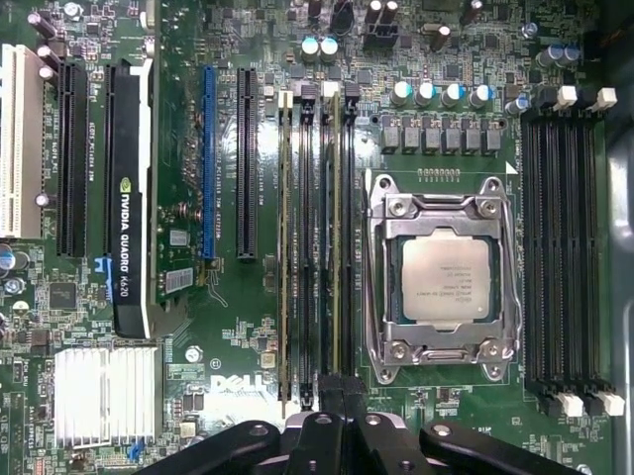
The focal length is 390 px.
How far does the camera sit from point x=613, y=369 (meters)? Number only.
0.20
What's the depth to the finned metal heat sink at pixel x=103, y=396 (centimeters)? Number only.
17
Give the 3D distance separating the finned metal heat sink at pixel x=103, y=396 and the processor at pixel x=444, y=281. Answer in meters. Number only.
0.16
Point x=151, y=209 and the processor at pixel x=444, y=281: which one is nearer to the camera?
point x=151, y=209
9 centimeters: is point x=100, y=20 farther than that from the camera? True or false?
true
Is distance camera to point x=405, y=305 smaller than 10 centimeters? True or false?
false
